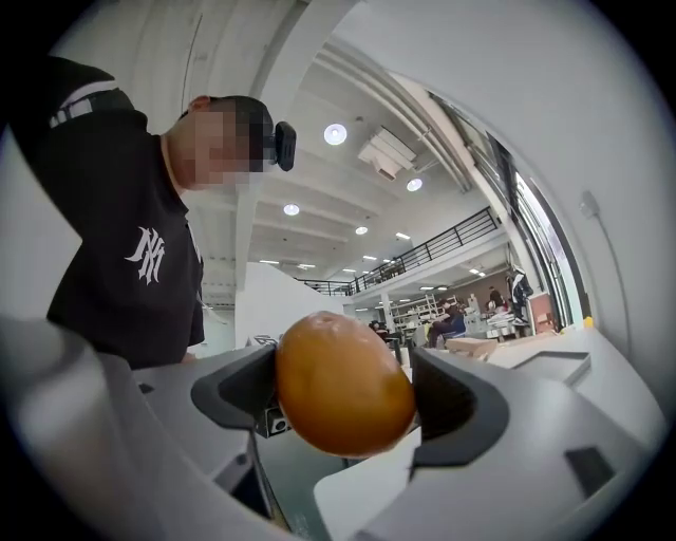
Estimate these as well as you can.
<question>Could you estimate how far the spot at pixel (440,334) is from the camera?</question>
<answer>10.5 feet</answer>
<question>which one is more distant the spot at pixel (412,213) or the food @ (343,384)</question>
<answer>The spot at pixel (412,213)</answer>
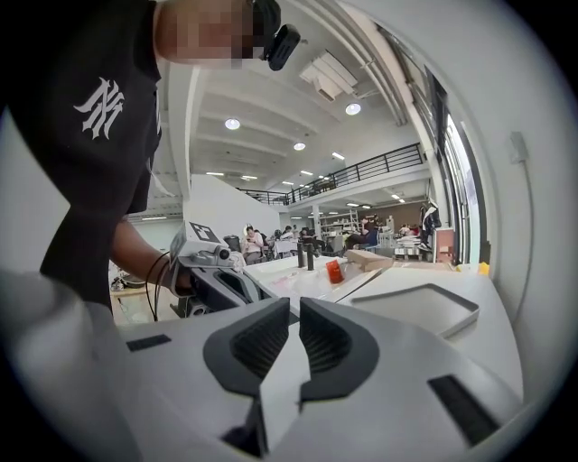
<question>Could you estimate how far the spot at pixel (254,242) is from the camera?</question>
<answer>11.1 feet</answer>
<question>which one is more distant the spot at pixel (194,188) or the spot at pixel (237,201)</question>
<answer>The spot at pixel (237,201)</answer>
